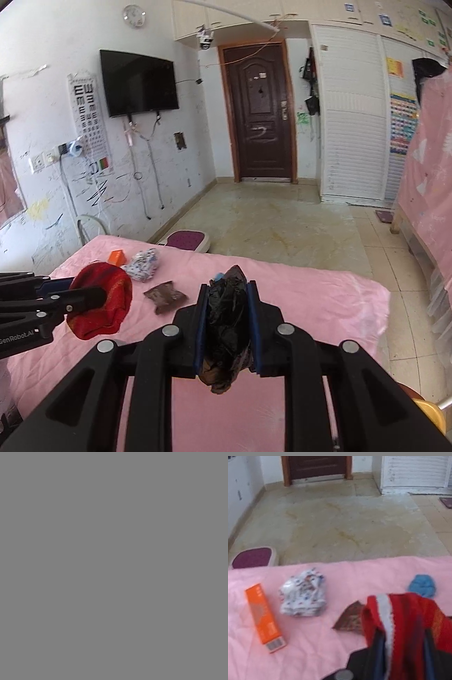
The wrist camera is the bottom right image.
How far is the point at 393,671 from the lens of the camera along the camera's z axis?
0.321 feet

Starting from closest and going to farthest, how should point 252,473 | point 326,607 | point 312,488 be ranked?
point 326,607 < point 252,473 < point 312,488

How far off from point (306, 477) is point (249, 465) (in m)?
0.83

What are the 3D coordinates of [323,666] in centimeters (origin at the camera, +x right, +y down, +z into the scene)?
(-2.1, 9.8, 21.3)

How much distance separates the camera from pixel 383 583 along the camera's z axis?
291 millimetres

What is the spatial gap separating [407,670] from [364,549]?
1.54 m

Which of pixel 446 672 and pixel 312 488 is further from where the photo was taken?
pixel 312 488

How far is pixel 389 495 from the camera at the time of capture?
2.31 m

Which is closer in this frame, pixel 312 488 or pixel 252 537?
pixel 252 537

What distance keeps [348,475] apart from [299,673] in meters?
2.85

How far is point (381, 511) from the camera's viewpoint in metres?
2.03

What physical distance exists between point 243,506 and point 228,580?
210.9cm

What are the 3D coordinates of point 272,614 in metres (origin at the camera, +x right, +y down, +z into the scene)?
(-0.080, 0.051, 0.247)

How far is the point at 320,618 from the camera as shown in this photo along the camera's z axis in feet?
0.85

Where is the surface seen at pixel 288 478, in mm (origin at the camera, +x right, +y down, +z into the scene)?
(-721, -1140, 2705)

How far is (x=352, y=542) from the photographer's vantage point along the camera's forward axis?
5.551 ft

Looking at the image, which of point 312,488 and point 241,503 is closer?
point 241,503

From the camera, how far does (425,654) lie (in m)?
0.09

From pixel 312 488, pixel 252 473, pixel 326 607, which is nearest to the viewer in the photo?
pixel 326 607

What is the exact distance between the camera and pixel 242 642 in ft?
0.79

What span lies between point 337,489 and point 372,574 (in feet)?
7.84

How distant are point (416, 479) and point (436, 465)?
0.28 m

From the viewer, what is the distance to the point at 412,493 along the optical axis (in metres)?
2.32
